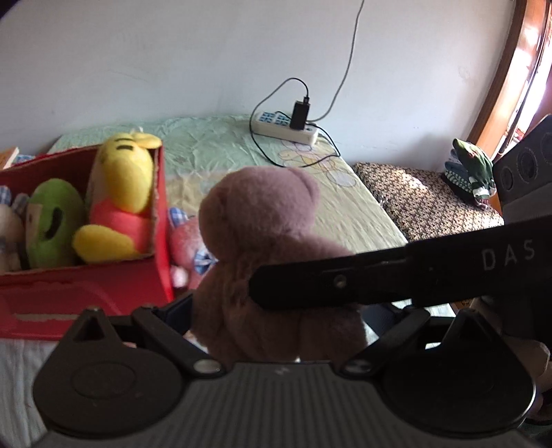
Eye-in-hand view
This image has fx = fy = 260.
Is the spot at pixel (200, 73) farther from the camera than the spot at pixel (92, 312)?
(a) Yes
(b) No
=> (a)
Quick one: depth of the spot at pixel (442, 60)?
(a) 69 cm
(b) 48 cm
=> (a)
farther from camera: the spot at pixel (240, 292) than the spot at pixel (87, 286)?
(a) No
(b) Yes
=> (a)
Which lies at the greater depth: the spot at pixel (141, 170) or the spot at pixel (397, 92)?
(a) the spot at pixel (141, 170)
(b) the spot at pixel (397, 92)
=> (b)
If you stretched a string from the spot at pixel (442, 60) straight to the spot at pixel (240, 292), how long would it be?
(a) 172 cm
(b) 430 cm
(c) 109 cm
(d) 272 cm
=> (c)
